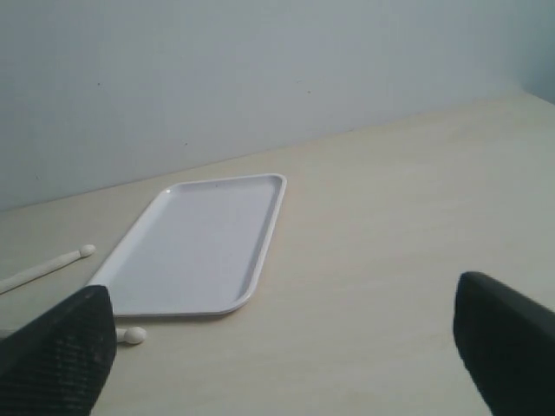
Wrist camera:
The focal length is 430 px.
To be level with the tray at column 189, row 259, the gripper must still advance 33.0 cm.
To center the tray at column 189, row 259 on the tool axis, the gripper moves 9.6 cm to the left and 16.9 cm down.
